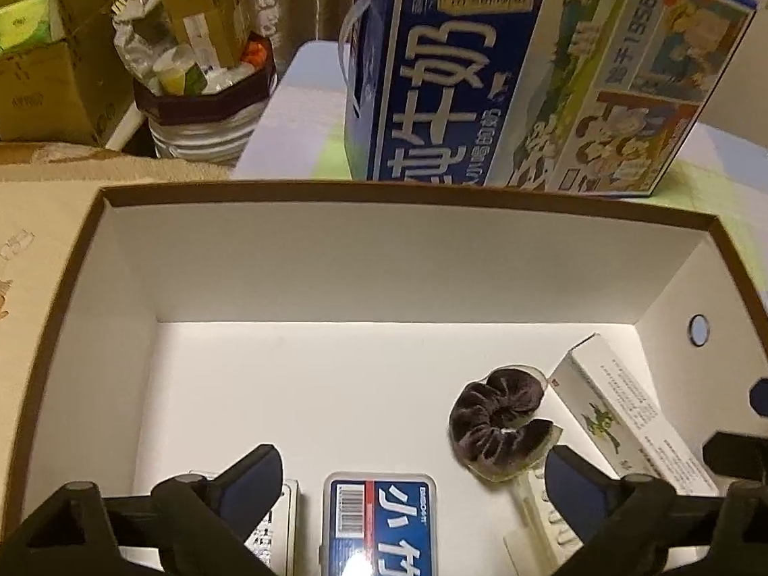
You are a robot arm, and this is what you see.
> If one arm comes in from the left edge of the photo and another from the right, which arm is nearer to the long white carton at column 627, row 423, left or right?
right
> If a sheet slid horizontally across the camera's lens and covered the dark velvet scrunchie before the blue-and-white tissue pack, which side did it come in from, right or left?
right
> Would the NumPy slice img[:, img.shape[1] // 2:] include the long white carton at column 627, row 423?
yes
